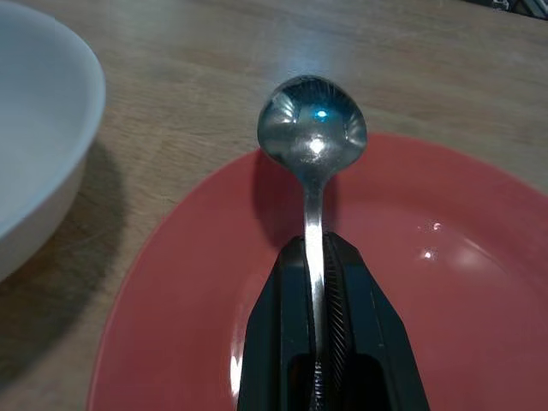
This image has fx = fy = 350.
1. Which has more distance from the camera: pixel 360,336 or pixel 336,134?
pixel 336,134
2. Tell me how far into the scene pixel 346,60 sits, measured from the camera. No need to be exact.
27 centimetres
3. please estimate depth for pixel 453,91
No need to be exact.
26 centimetres
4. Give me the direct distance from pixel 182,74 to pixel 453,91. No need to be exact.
20 centimetres
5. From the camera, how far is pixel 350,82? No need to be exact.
25 centimetres
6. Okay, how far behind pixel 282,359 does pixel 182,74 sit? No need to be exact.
15 centimetres
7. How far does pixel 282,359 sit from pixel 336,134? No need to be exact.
8 centimetres
